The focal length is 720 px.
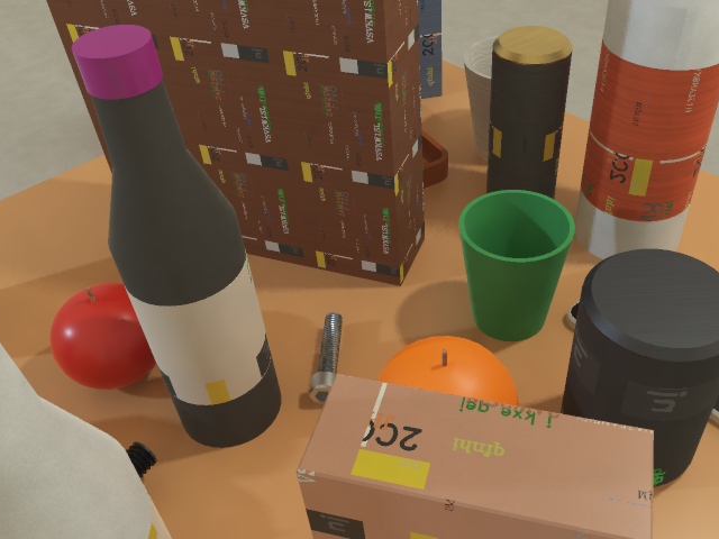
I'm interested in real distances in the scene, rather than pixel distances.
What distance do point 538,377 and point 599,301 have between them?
0.120 meters

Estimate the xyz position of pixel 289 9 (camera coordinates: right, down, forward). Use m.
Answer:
(-0.038, -0.141, 0.395)

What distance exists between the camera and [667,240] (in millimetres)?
491

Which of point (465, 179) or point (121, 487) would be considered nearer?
point (121, 487)

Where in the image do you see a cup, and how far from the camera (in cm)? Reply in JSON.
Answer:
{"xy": [507, 282], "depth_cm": 41.6}

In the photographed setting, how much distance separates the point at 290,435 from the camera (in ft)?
1.385

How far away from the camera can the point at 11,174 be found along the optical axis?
7.734 feet

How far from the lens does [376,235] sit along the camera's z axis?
48.2 cm

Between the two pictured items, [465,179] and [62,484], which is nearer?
[62,484]

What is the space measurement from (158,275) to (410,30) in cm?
20.5

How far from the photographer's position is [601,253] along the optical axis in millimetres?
507

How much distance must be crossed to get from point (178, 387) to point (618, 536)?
26.0 centimetres

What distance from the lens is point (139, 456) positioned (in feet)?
1.286

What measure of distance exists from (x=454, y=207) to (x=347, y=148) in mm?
152

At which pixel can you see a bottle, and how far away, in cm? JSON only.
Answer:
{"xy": [179, 248], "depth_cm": 32.5}

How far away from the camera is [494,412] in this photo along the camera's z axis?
221 mm

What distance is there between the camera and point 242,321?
0.370m

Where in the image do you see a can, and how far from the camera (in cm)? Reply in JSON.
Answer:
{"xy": [654, 349], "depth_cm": 30.7}

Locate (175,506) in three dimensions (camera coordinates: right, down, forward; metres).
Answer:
(-0.098, 0.127, 0.395)
